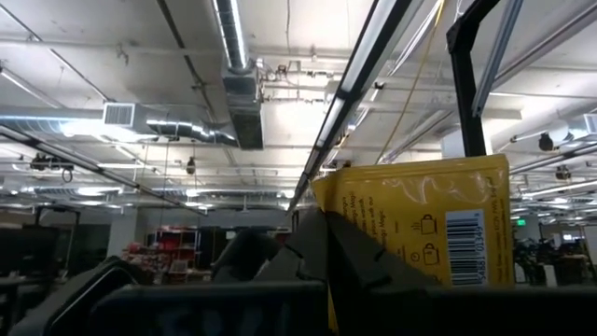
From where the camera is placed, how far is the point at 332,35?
2.670 metres

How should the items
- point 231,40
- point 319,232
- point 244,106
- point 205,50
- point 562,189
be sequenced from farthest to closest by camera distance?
point 562,189 → point 244,106 → point 205,50 → point 231,40 → point 319,232

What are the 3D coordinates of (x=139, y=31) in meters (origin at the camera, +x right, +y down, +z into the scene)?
(-1.451, -1.254, 2.685)

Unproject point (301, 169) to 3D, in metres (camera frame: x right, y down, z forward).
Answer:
(0.012, -0.030, 5.588)

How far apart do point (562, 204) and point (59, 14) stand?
721.1 centimetres

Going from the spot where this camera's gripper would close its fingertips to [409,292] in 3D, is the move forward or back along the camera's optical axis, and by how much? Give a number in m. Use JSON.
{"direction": "back", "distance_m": 0.065}

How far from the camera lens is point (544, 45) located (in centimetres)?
223.4

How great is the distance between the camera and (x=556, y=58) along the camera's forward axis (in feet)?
9.175

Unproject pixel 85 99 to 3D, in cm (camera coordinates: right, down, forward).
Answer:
(-265.8, -88.2, 368.2)

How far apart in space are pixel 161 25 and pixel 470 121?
9.084 ft

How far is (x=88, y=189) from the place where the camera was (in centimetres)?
531.3

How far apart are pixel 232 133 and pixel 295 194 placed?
6.195 ft

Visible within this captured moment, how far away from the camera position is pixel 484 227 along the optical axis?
0.331 ft

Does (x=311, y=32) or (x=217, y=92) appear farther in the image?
(x=217, y=92)

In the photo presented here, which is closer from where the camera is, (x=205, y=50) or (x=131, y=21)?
(x=131, y=21)

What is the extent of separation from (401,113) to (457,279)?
3.787 meters

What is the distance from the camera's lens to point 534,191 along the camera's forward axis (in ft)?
16.774

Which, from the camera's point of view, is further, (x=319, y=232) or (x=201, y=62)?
(x=201, y=62)

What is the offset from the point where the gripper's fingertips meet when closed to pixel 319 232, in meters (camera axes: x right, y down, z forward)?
(-0.005, -0.002, -0.024)

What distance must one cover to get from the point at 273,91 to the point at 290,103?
10.07 inches

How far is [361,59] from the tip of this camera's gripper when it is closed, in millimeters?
1828

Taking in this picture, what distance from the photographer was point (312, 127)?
4061 mm

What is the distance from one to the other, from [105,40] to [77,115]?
114.8cm

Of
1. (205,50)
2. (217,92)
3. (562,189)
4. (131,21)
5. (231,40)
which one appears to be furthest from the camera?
(562,189)

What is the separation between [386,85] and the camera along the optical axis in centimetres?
326.1

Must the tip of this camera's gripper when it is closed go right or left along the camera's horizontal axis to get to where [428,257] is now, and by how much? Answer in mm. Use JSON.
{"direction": "right", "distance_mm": 33}

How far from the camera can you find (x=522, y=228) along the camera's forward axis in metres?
5.061
